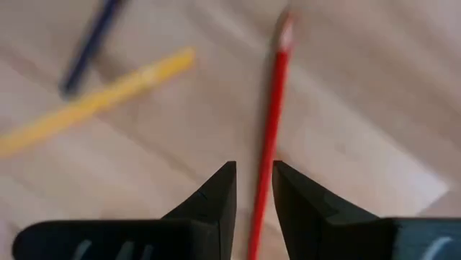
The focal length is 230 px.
end effector to the yellow pencil @ (138,81) axial (inches) = 1.6
required lateral move for the yellow pencil @ (138,81) = left
lateral move to align with the red pencil @ (285,36) (inches) = right by 0.6
remaining stroke from the fingertips to the red pencil @ (285,36) (inches) = 1.4
